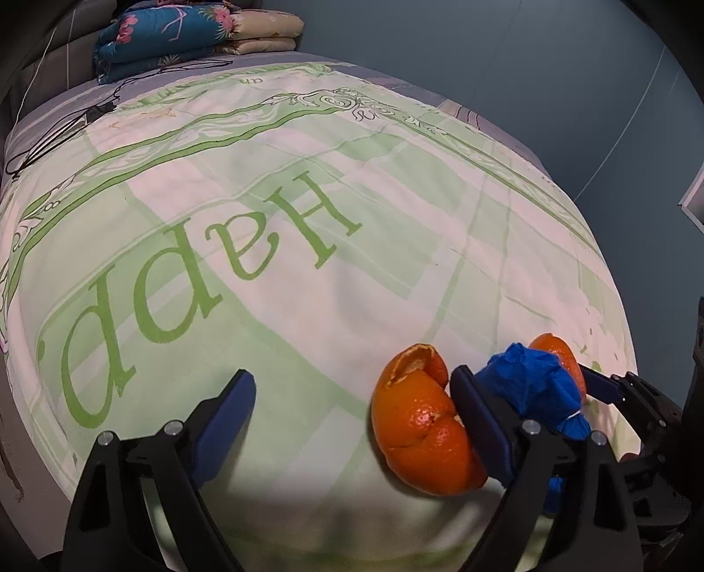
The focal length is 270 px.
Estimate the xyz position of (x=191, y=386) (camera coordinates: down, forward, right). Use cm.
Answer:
(3.7, 9.5, -6.8)

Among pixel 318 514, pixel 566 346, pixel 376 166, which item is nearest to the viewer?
pixel 318 514

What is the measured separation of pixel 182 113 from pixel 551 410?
48.4 centimetres

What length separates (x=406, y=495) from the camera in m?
0.094

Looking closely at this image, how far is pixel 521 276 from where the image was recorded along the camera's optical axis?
0.222 metres

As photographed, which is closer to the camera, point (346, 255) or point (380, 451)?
point (380, 451)

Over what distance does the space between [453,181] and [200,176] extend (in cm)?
27.8

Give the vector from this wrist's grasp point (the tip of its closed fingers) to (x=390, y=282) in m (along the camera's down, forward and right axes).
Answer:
(-0.045, 0.033, 0.024)

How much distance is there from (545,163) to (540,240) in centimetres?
142.3

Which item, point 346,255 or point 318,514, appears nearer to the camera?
point 318,514

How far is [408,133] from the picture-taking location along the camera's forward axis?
360 millimetres

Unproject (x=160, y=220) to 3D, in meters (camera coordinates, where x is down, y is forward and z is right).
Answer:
(-0.051, 0.137, -0.124)

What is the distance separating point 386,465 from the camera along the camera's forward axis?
10.3 centimetres

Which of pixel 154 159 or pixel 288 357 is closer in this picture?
pixel 288 357

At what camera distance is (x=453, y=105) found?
1028 mm

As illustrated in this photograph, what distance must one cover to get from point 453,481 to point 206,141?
1.087 feet

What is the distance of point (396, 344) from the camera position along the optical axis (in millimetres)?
140

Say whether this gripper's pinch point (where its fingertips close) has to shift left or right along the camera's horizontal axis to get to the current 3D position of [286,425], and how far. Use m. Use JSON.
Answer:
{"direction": "left", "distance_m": 0.027}

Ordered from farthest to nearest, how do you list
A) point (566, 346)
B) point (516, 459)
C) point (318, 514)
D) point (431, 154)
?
point (431, 154) → point (566, 346) → point (318, 514) → point (516, 459)

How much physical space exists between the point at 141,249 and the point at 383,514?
0.601 feet

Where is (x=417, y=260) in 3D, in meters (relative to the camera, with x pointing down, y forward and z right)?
(-0.027, 0.184, 0.046)

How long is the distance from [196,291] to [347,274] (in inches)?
3.39

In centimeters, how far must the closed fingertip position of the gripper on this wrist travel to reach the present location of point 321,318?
3.1

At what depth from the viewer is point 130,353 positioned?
0.089 meters

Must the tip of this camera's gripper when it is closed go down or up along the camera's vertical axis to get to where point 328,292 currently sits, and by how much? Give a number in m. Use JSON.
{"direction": "up", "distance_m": 0.038}

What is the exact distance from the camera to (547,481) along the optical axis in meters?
0.043

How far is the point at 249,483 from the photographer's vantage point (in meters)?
0.082
